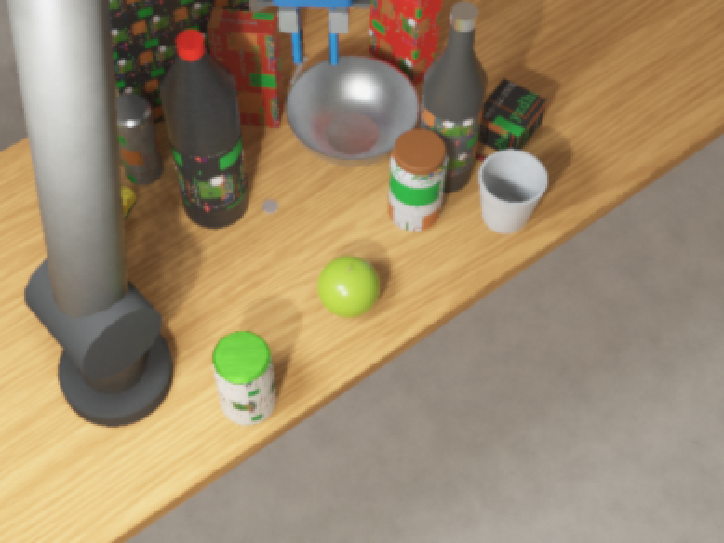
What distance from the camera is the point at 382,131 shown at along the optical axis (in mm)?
1571

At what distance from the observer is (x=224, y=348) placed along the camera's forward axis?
126.0 cm

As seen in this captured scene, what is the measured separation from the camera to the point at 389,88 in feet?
5.161

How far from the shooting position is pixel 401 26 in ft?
5.067

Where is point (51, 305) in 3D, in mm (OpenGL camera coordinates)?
(-329, -36, -1193)

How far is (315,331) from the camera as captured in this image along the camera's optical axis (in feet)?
4.632

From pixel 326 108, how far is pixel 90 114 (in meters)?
0.669

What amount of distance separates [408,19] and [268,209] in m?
0.314

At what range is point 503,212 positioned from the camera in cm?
143.9

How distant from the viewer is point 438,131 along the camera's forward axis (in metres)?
1.418

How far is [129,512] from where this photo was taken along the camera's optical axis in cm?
128.6

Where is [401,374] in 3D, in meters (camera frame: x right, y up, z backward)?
(0.077, -0.204, -2.246)

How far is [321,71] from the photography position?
5.138ft

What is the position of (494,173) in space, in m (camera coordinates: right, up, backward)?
(0.171, 0.126, -1.479)
